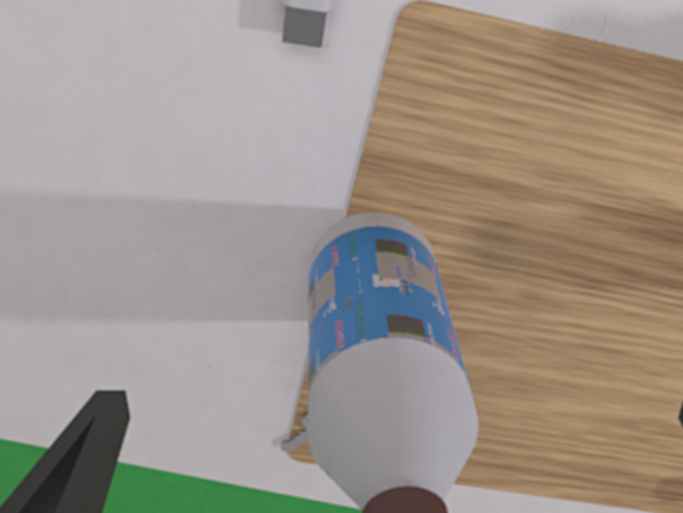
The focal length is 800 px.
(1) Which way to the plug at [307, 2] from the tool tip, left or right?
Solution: left
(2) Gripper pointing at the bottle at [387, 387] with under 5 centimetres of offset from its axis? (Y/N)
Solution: N
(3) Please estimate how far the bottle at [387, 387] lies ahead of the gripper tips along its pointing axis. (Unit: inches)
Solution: 5.3 inches
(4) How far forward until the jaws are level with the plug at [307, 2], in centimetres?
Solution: 25.2 centimetres
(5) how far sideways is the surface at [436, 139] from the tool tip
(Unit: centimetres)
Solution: 3.7 centimetres to the right
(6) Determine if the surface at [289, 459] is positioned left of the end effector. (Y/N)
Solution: Y
